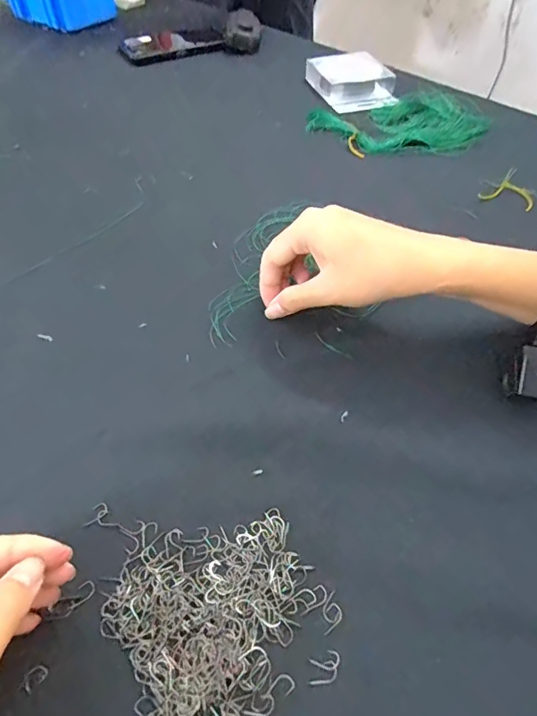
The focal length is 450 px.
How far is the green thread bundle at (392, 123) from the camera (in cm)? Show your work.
Endpoints: (306, 125), (488, 119)
Actual size: about 20.5 cm
Size in pixels = sqrt((488 - 306)^2 + (125 - 119)^2) = 182 px
Distance = focal length * actual size / size in pixels = 450 * 20.5 / 182 = 50.7 cm
